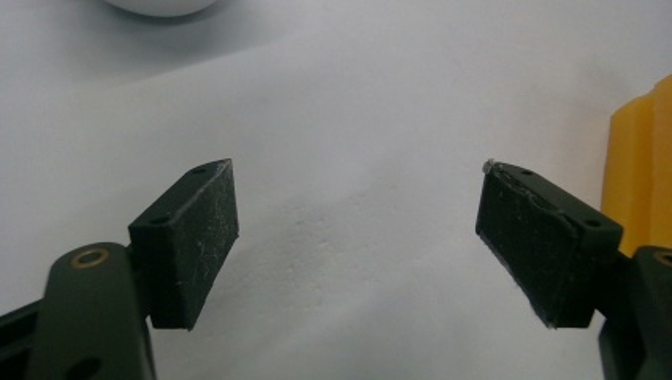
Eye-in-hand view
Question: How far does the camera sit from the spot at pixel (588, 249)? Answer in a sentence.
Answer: The scene depth at the spot at pixel (588, 249) is 7.0cm.

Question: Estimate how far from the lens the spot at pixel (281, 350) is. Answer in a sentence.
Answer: The estimated depth of the spot at pixel (281, 350) from the camera is 11.6cm.

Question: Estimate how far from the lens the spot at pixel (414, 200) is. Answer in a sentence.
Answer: The camera sees the spot at pixel (414, 200) at a depth of 15.2cm.

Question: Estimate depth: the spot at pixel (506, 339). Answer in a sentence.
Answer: The camera is separated from the spot at pixel (506, 339) by 13.2cm.

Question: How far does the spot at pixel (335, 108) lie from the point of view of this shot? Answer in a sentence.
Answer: The spot at pixel (335, 108) has a depth from the camera of 16.7cm.

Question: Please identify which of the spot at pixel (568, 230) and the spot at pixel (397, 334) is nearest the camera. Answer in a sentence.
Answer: Of the spot at pixel (568, 230) and the spot at pixel (397, 334), the lower depth value goes to the spot at pixel (568, 230).

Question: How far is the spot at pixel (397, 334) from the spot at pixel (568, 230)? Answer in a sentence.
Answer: Measured point to point, the spot at pixel (397, 334) and the spot at pixel (568, 230) are 7.5cm apart.

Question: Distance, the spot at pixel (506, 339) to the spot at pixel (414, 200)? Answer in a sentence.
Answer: The direct distance between the spot at pixel (506, 339) and the spot at pixel (414, 200) works out to 6.5cm.

